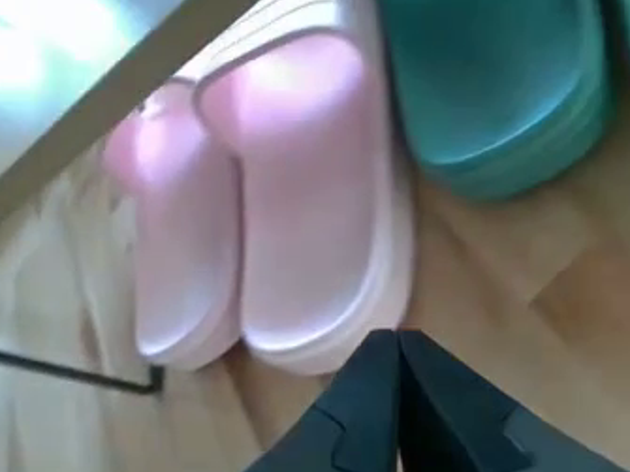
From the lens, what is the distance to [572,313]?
0.667ft

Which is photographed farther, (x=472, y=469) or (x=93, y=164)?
(x=93, y=164)

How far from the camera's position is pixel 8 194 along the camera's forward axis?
0.194m

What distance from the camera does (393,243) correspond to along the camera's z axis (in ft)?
0.794

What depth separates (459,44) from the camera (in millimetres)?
244

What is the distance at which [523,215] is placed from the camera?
0.230 metres

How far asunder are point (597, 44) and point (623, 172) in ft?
0.147

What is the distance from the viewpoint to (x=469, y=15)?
24.7 centimetres

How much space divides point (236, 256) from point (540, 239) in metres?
0.143

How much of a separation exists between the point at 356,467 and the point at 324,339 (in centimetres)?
17.4

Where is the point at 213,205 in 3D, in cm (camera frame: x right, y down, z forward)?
(-5.3, -1.6, 32.5)

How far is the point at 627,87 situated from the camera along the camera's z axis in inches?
8.65

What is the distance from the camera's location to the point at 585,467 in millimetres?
59

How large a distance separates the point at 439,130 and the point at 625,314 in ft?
0.303

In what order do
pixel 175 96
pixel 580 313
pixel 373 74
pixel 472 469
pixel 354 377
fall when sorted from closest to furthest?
pixel 472 469, pixel 354 377, pixel 580 313, pixel 373 74, pixel 175 96

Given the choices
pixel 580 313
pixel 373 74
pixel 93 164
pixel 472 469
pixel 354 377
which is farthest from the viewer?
pixel 93 164

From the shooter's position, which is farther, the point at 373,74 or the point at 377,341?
the point at 373,74

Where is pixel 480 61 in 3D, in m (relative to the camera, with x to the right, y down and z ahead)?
(0.064, -0.067, 0.234)

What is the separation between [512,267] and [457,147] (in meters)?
0.050

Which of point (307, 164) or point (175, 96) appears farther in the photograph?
point (175, 96)

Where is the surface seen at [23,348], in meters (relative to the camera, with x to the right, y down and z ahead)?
(-0.226, 0.088, 0.482)

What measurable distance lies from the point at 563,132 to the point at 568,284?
5.2cm

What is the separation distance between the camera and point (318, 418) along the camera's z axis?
71mm
